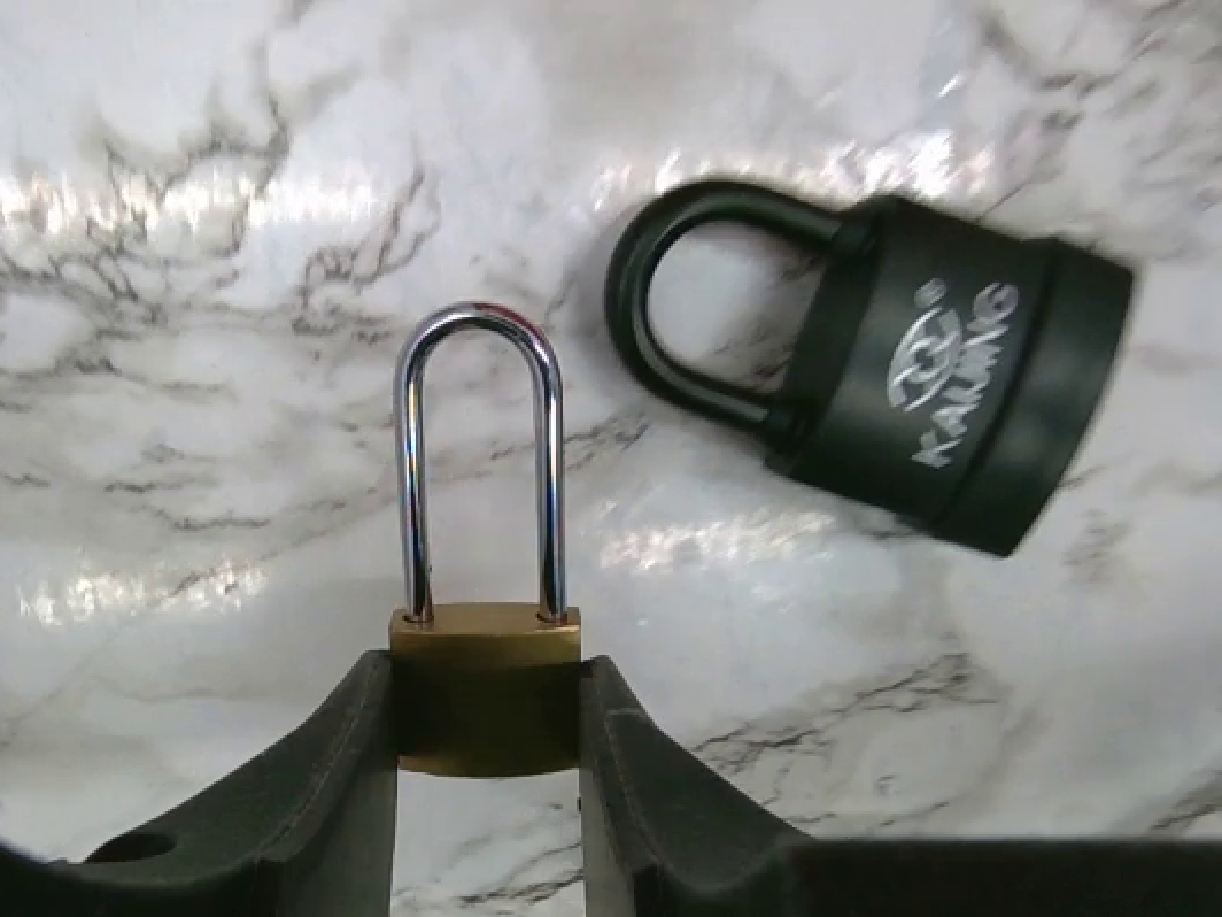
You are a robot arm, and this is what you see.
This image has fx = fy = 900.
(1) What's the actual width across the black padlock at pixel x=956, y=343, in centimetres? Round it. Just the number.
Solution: 5
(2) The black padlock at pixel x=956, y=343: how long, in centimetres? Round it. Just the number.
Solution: 9
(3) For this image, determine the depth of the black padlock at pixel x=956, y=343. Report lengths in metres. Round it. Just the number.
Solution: 0.15
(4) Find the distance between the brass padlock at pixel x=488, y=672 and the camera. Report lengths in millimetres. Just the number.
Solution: 135
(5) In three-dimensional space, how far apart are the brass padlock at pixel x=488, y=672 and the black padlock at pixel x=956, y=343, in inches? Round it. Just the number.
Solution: 4
